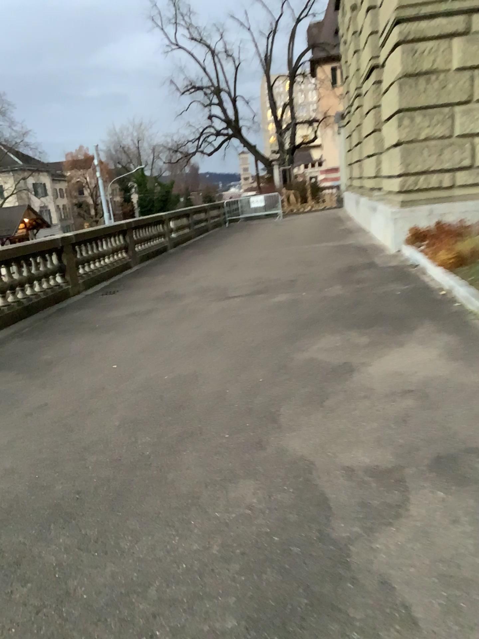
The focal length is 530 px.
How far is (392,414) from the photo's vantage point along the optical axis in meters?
3.11

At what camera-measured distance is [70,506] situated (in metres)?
2.61

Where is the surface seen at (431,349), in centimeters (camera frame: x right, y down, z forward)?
(146, 28, 399)

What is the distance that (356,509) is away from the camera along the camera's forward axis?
2295 millimetres

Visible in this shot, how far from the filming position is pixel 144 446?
3.12 meters

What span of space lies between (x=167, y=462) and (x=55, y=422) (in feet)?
3.90

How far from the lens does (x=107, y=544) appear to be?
229cm

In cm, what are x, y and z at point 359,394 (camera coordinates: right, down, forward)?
(79, 53, 344)

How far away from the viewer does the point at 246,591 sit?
1941 mm

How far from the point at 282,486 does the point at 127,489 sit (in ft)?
2.60

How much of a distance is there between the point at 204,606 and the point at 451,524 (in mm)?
1029

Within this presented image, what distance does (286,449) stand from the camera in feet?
9.47

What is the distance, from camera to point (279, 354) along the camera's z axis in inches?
173

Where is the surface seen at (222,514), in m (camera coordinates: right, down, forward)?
(-0.07, 0.91, 2.39)

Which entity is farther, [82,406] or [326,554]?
[82,406]

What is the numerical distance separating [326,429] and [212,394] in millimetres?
1018

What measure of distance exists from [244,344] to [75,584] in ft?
9.52

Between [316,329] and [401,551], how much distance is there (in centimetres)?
296

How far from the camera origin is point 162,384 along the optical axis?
4102 mm
